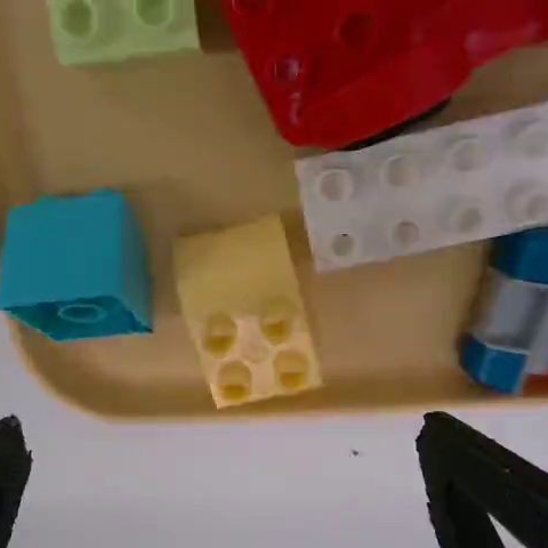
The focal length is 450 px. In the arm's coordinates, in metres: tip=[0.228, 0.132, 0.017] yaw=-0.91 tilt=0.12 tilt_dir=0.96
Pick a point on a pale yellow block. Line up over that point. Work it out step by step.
Pale yellow block: pixel (252, 309)
Going straight down, the gripper lands at: (228, 360)
Gap right in the picture ≈ 0.006 m
Gap up in the picture ≈ 0.016 m
Picture right, in the arm's axes = (cos(yaw), sin(yaw)) = (cos(-0.91), sin(-0.91)) = (0.614, -0.790)
Picture up, in the arm's axes = (-sin(yaw), cos(yaw)) = (0.790, 0.614)
Move = gap right * picture right + gap up * picture up = 0.006 * (0.614, -0.790) + 0.016 * (0.790, 0.614) = (0.016, 0.005) m
Target = tip + move = (0.228, 0.132) + (0.016, 0.005) = (0.244, 0.137) m
Distance to move = sqrt(0.016^2 + 0.005^2) = 0.017 m
Already lined up (within 0.02 m)? 0.017 < 0.02, so yes
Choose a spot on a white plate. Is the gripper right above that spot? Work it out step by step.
White plate: pixel (435, 184)
Going straight down, the gripper lands at: (228, 360)
Gap right in the picture ≈ 0.050 m
Gap up in the picture ≈ 0.050 m
Picture right, in the arm's axes = (cos(yaw), sin(yaw)) = (cos(-0.91), sin(-0.91)) = (0.614, -0.790)
Picture up, in the arm's axes = (-sin(yaw), cos(yaw)) = (0.790, 0.614)
Move = gap right * picture right + gap up * picture up = 0.050 * (0.614, -0.790) + 0.050 * (0.790, 0.614) = (0.070, -0.009) m
Target = tip + move = (0.228, 0.132) + (0.070, -0.009) = (0.298, 0.123) m
Distance to move = sqrt(0.070^2 + (-0.009)^2) = 0.071 m
Lined up (within 0.02 m)? 0.071 >= 0.02, so no
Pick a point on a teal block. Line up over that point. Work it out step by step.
Teal block: pixel (70, 255)
Going straight down, the gripper lands at: (228, 360)
Gap right in the picture ≈ -0.041 m
Gap up in the picture ≈ 0.032 m
Picture right, in the arm's axes = (cos(yaw), sin(yaw)) = (cos(-0.91), sin(-0.91)) = (0.614, -0.790)
Picture up, in the arm's axes = (-sin(yaw), cos(yaw)) = (0.790, 0.614)
Move = gap right * picture right + gap up * picture up = -0.041 * (0.614, -0.790) + 0.032 * (0.790, 0.614) = (0.000, 0.052) m
Target = tip + move = (0.228, 0.132) + (0.000, 0.052) = (0.228, 0.184) m
Distance to move = sqrt(0.000^2 + 0.052^2) = 0.052 m
Already lined up (within 0.02 m)? 0.052 >= 0.02, so no
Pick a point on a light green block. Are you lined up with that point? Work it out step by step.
Light green block: pixel (122, 23)
Going straight down, the gripper lands at: (228, 360)
Gap right in the picture ≈ -0.023 m
Gap up in the picture ≈ 0.085 m
Picture right, in the arm's axes = (cos(yaw), sin(yaw)) = (cos(-0.91), sin(-0.91)) = (0.614, -0.790)
Picture up, in the arm's axes = (-sin(yaw), cos(yaw)) = (0.790, 0.614)
Move = gap right * picture right + gap up * picture up = -0.023 * (0.614, -0.790) + 0.085 * (0.790, 0.614) = (0.053, 0.070) m
Target = tip + move = (0.228, 0.132) + (0.053, 0.070) = (0.281, 0.202) m
Distance to move = sqrt(0.053^2 + 0.070^2) = 0.088 m
Lined up (within 0.02 m)? 0.088 >= 0.02, so no
